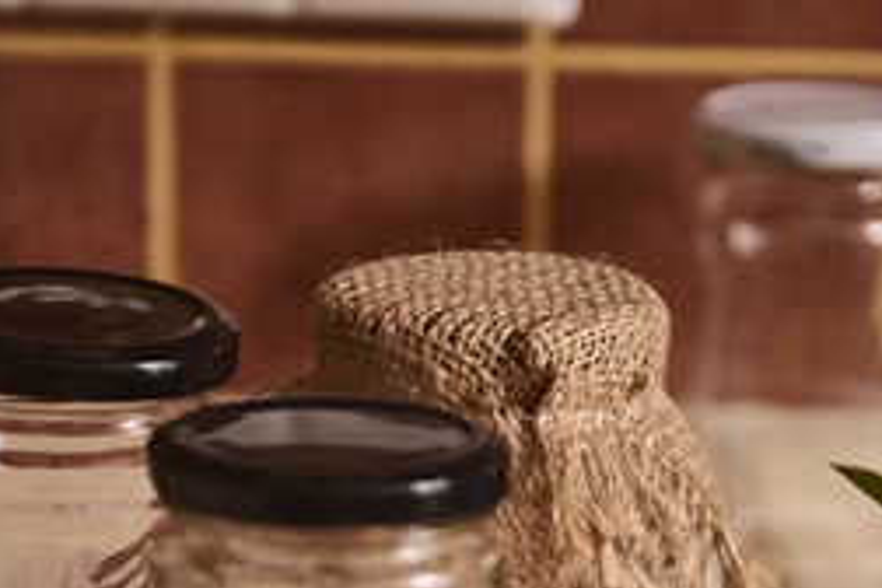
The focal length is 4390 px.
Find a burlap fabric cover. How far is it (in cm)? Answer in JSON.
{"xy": [558, 435], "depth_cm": 86.3}
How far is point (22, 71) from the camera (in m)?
1.231
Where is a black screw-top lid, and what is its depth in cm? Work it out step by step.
Pixel: (327, 463)
Edge pixels: (152, 456), (505, 467)
Size in the image = √((505 − 152)² + (467 − 456)²) = 353 px
True size ≈ 6.4 cm
Depth = focal length × true size / size in the image = 4390 × 6.4 / 353 = 79.6 cm
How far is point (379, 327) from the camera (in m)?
0.866
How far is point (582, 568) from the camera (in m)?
0.873
